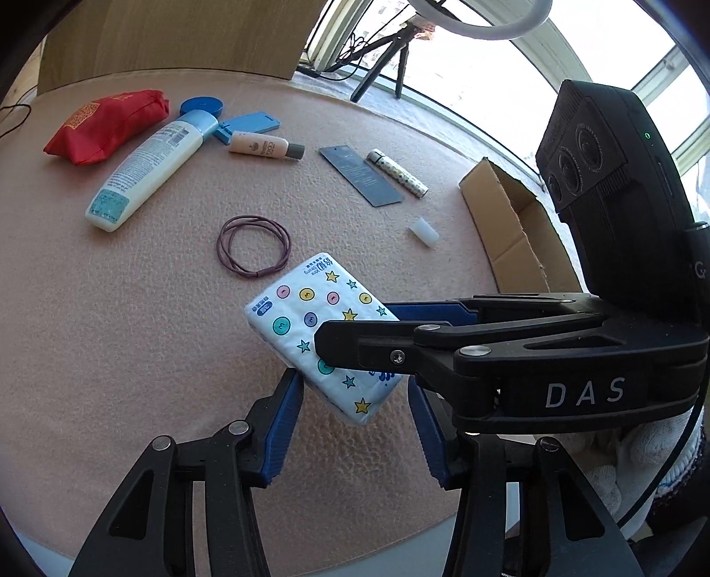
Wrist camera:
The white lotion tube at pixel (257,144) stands 0.8 in high.
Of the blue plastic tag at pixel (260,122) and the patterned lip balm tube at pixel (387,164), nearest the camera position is the blue plastic tag.
